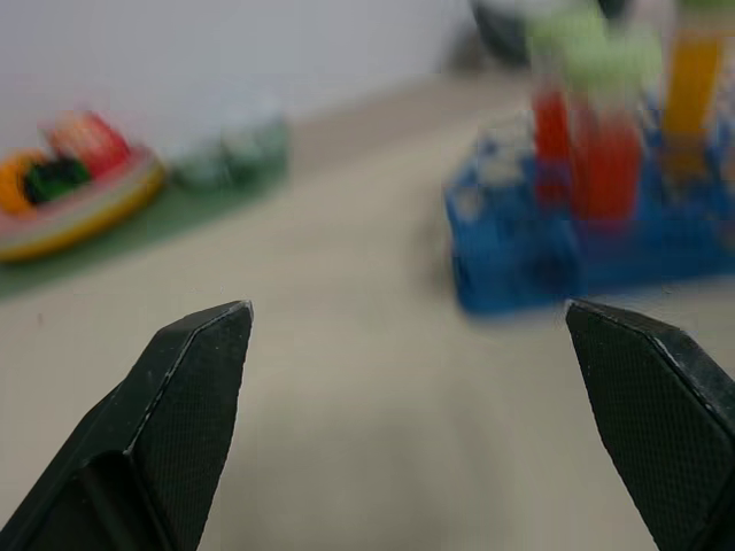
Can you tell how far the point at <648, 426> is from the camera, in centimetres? 7.2
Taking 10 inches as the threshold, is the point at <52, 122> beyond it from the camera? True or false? True.
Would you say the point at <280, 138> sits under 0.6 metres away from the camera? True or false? True.
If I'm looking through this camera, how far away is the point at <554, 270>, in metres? 0.212
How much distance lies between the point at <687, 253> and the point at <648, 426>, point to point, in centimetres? 16.5
